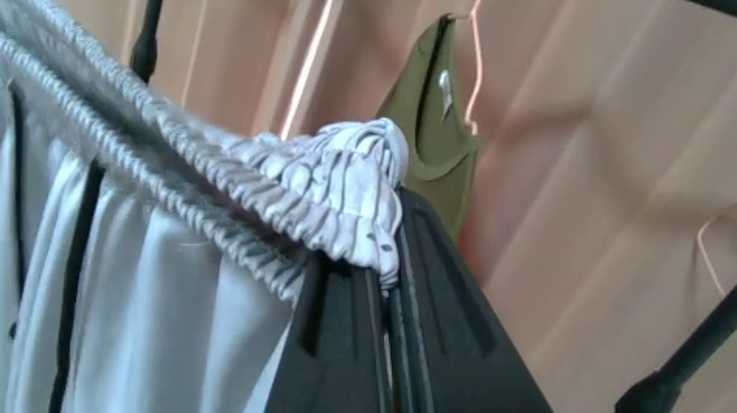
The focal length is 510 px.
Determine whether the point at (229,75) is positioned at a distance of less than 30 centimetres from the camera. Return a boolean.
False

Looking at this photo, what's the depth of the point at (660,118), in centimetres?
About 55.7 centimetres.

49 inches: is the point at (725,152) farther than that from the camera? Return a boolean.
False

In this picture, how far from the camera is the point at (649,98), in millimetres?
About 555 millimetres.

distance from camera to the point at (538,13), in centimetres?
About 56.6 centimetres.

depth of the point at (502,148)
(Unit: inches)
About 24.7 inches.

